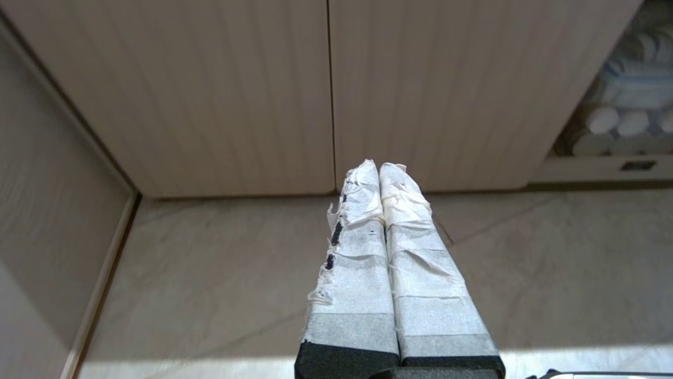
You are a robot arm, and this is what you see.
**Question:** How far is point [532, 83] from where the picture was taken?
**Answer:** About 60.7 cm.

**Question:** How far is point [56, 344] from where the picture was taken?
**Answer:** About 64.5 cm.

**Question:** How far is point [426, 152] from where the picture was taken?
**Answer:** About 73.8 cm.

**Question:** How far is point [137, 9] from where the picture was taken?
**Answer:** About 51.1 cm.

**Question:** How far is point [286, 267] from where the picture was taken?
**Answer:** About 80.3 cm.

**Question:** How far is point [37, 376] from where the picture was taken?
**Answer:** About 60.6 cm.

